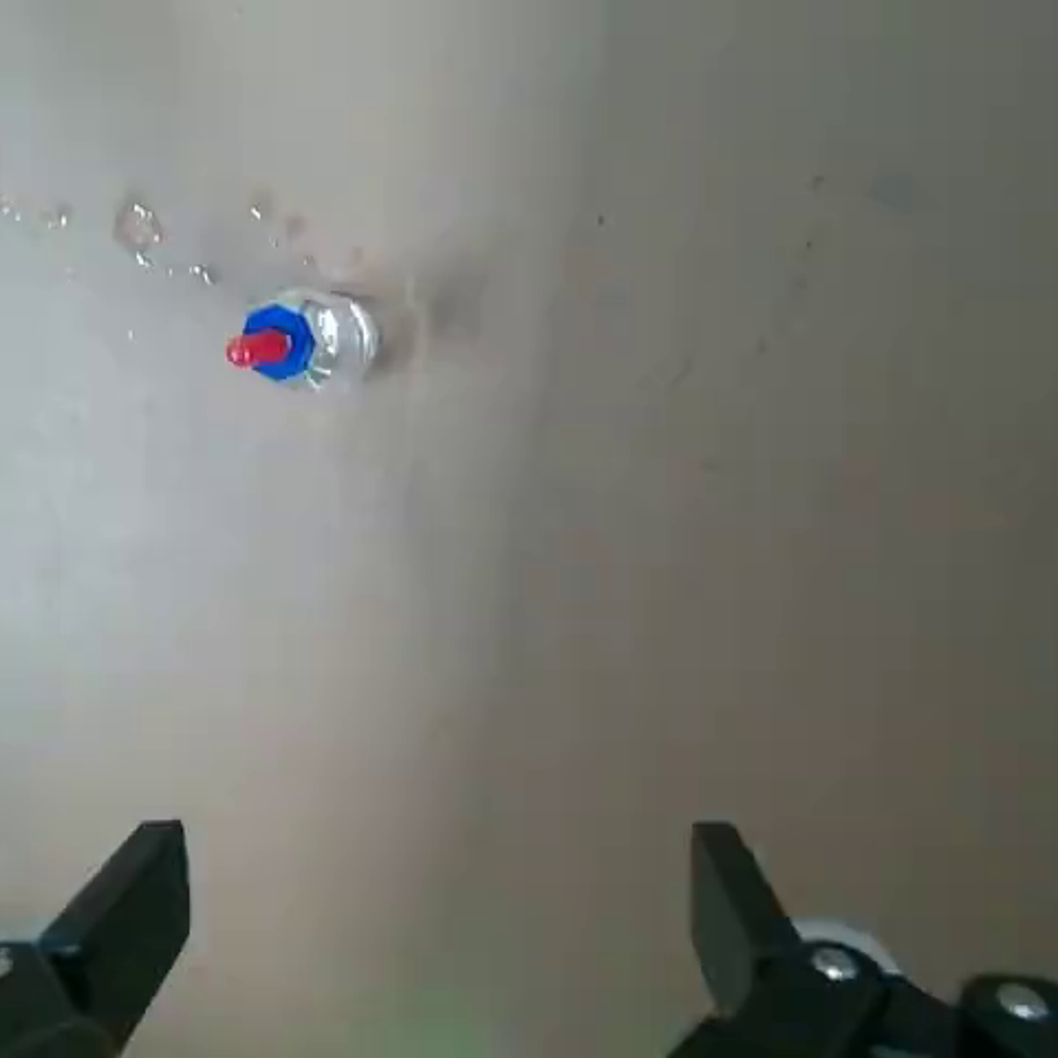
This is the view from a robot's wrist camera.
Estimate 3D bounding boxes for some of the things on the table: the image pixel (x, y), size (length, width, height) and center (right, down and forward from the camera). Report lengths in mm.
1. clear plastic bottle: [316, 340], [46, 45, 120], [-110, -102, 452] mm

